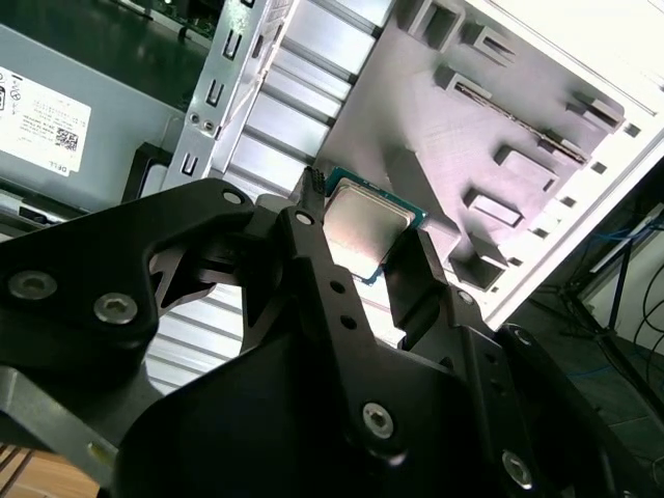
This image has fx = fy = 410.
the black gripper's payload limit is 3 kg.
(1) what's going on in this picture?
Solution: a black robotic gripper is holding a computer processor above an open metal computer case.
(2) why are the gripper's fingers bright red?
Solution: they aren't red, they're black.
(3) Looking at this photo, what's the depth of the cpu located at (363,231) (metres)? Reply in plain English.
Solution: It's 0.148 m away.
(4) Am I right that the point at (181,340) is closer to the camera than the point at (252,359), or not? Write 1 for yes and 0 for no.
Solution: 0
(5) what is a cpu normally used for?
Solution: it runs a computer's programs by carrying out their instructions.
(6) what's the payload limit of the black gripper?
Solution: the black gripper's payload limit is 3 kg.
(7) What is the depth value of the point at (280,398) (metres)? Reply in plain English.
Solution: Looks like 0.069 m.
